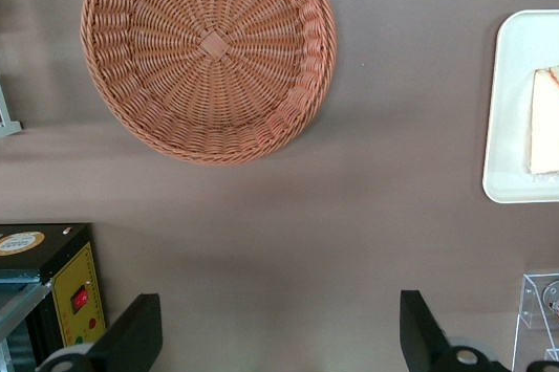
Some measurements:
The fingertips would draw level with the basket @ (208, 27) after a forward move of 37.4 centimetres.
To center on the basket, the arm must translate left.
